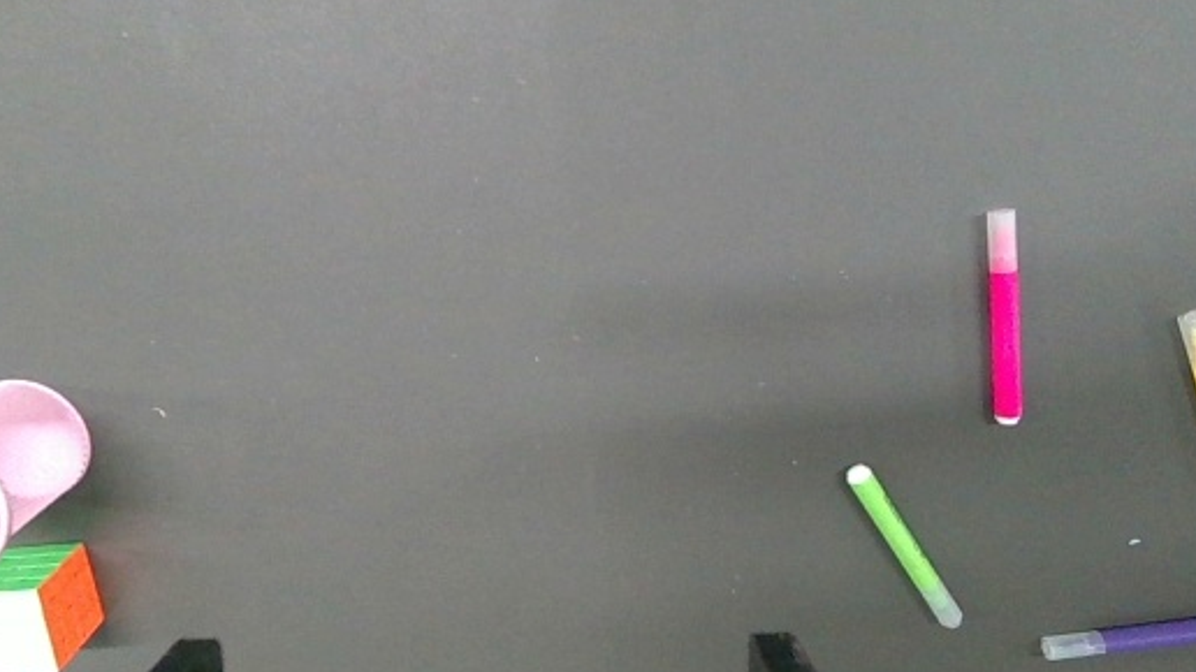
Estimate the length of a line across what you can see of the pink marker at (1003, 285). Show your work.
True span ~ 13.1 cm
Opposite edges: (1002, 209), (1007, 425)
Apparent span = sqrt((1007 - 1002)**2 + (425 - 209)**2) = 216 px
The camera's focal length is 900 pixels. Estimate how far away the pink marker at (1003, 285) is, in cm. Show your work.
Depth = focal length * true span / apparent span = 900 * 13.1 / 216 = 54.6 cm
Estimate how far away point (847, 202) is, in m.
0.52
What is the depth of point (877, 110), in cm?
50.5
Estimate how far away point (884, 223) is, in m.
0.52
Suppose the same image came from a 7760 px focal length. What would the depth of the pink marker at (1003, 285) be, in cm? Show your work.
Depth = focal length * true span / apparent span = 7760 * 13.1 / 216 = 470.6 cm
